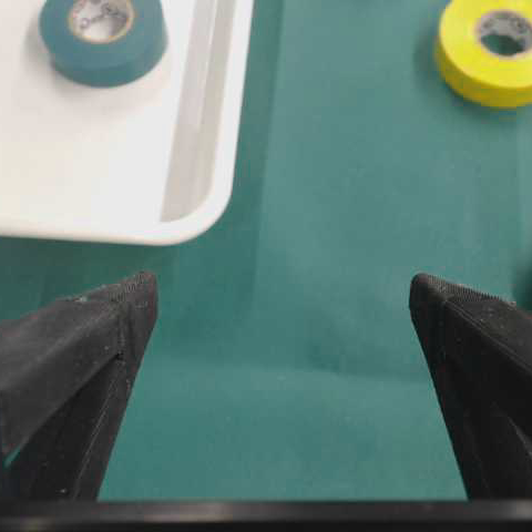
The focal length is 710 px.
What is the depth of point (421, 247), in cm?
36.6
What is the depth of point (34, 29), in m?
0.420
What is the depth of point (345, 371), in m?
0.341
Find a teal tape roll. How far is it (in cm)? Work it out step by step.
Position in the image: (104, 43)
Endpoints: (45, 43), (166, 43)
Apparent size = 166 - 45 = 121 px
Actual size ≈ 6.7 cm
Distance from the camera = focal length * actual size / apparent size = 710 * 6.7 / 121 = 39.3 cm
